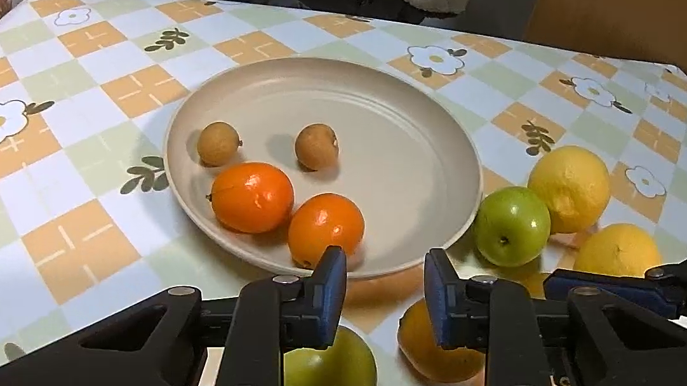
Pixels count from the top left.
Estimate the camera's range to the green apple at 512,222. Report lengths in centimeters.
25.4 centimeters
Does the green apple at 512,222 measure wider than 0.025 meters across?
yep
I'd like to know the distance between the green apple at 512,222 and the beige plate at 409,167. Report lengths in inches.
3.5 inches
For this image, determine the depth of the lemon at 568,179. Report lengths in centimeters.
27.5 centimeters
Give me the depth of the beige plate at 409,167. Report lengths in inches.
12.5 inches
